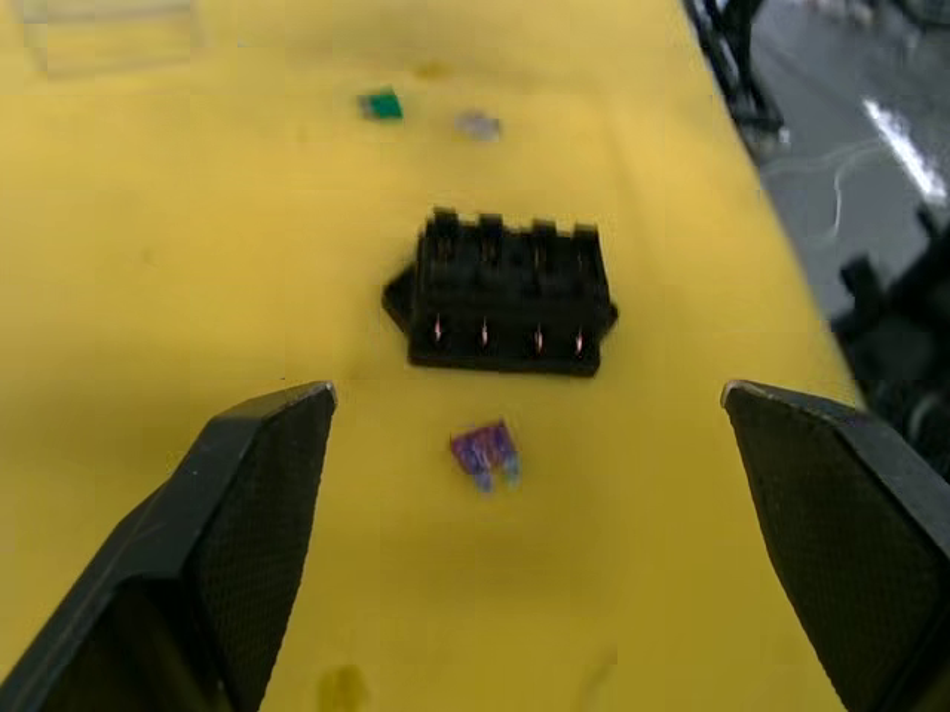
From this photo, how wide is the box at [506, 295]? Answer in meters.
0.051 meters.
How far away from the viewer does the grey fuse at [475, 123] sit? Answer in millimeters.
280 millimeters.
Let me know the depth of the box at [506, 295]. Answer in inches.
7.5 inches.
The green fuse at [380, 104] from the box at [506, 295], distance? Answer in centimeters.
14.0 centimeters.
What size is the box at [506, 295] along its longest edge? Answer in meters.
0.076 meters.
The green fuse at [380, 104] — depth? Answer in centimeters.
27.4 centimeters.
